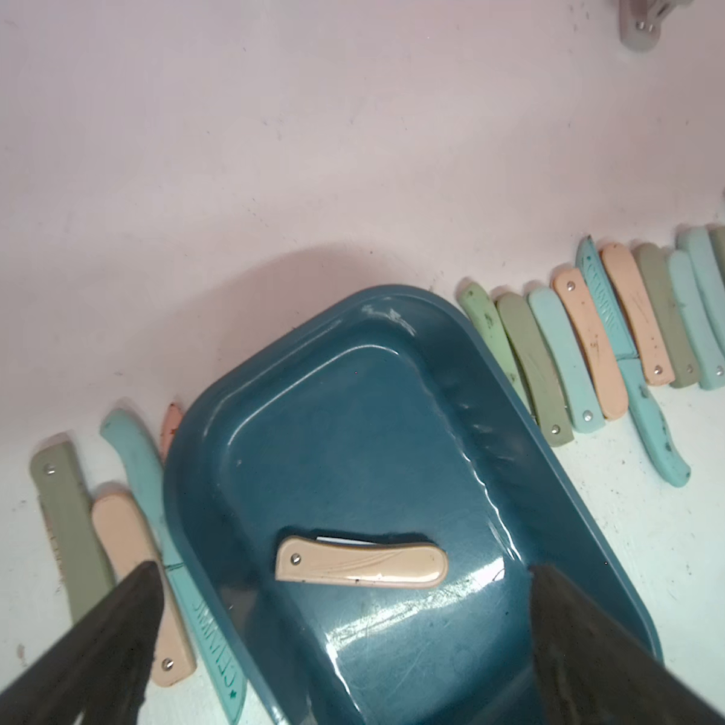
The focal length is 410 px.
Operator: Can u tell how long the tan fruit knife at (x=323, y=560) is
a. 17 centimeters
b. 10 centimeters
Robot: b
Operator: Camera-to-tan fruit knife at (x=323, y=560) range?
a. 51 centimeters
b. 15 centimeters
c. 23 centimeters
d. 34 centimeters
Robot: c
